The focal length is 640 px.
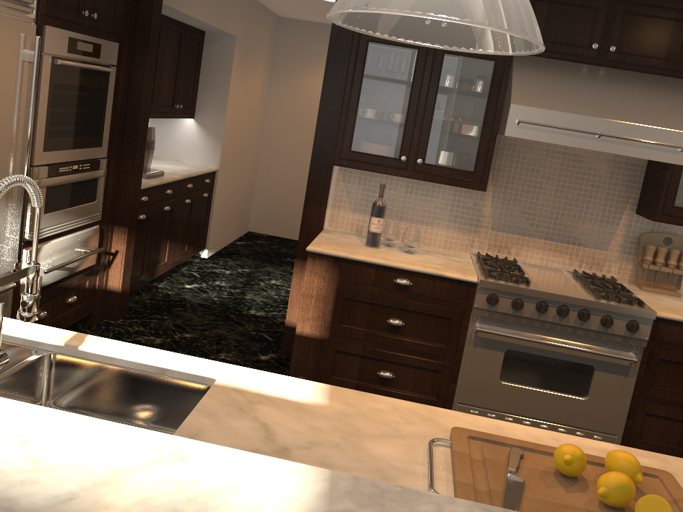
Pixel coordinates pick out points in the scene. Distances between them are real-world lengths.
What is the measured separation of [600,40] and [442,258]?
58.6 inches

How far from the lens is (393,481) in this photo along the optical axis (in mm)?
1429

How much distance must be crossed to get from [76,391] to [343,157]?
2208 mm

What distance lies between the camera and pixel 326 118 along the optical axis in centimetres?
395

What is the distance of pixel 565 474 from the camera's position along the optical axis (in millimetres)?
1510

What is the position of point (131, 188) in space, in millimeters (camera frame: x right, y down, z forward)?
(-1391, -446, 4211)

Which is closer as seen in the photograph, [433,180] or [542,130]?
[542,130]

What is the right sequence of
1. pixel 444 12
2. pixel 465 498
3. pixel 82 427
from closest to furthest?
pixel 444 12 → pixel 82 427 → pixel 465 498

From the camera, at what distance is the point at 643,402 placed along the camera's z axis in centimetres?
346

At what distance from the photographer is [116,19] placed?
373 centimetres

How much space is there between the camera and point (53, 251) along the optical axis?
356 cm

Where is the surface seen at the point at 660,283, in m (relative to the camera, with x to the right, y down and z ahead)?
(1.92, 0.16, 3.85)

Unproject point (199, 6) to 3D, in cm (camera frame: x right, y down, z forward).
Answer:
(-110, -193, 482)

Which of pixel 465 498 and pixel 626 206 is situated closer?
pixel 465 498

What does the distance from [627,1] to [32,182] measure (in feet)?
10.4

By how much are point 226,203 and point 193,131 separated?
0.88 metres

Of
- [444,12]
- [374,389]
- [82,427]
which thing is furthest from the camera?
[374,389]

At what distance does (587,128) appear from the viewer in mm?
3203

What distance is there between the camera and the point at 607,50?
3.39m

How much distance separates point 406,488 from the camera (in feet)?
3.53

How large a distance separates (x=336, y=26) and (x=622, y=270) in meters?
2.31

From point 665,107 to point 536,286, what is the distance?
114 centimetres
